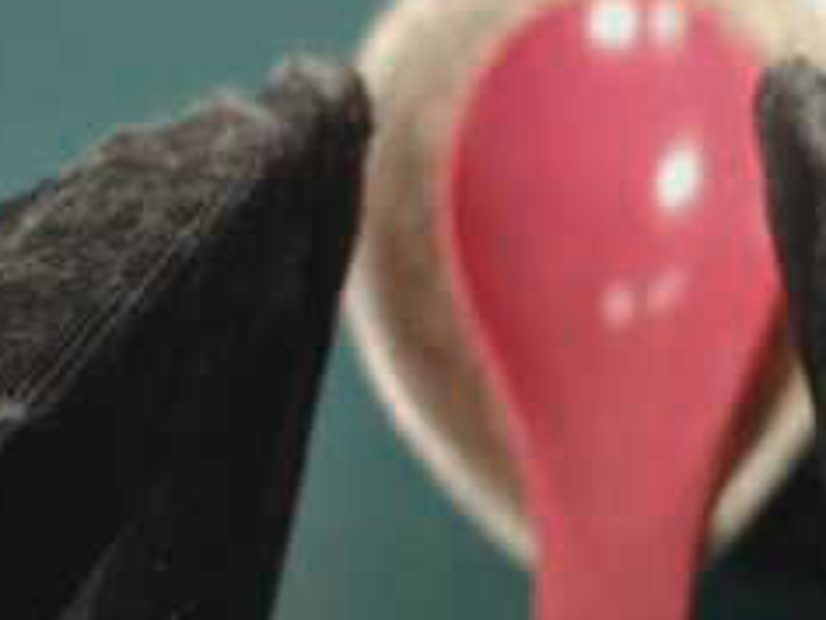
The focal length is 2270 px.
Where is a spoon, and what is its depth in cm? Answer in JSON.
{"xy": [600, 194], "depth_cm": 24.5}
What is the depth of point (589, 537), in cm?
21.1
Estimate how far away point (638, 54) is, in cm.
25.4
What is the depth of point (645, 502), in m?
0.213
